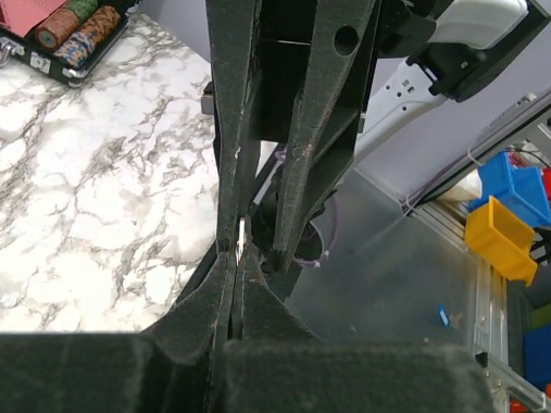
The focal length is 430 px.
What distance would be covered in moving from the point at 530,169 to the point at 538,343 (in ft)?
4.640

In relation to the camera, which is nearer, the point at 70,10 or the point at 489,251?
the point at 70,10

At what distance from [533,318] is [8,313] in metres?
2.672

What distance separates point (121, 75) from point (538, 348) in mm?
2319

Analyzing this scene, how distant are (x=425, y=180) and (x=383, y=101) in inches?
16.53

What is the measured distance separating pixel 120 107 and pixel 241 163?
0.605m

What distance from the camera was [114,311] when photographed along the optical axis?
0.513 m

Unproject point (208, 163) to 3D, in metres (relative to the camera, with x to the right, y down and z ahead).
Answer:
(-0.115, -0.073, 0.722)

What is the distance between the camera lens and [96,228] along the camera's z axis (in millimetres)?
556

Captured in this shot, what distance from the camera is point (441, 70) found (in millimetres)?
491

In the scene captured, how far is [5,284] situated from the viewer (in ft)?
1.527

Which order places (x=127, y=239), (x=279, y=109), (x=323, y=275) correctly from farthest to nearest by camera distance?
(x=323, y=275)
(x=127, y=239)
(x=279, y=109)

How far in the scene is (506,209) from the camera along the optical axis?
1.012 m

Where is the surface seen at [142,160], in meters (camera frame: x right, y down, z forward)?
(-0.206, -0.072, 0.654)

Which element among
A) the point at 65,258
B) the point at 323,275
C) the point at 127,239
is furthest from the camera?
the point at 323,275

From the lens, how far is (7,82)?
1.974 ft

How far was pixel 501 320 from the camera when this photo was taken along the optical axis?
2.972ft

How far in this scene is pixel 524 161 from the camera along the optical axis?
132.5 cm

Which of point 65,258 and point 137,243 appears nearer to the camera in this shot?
point 65,258

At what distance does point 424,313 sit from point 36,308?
0.642 m

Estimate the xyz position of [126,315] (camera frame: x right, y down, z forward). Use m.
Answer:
(-0.185, 0.135, 0.518)

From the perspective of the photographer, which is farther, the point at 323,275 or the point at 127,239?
the point at 323,275

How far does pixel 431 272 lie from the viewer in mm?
873
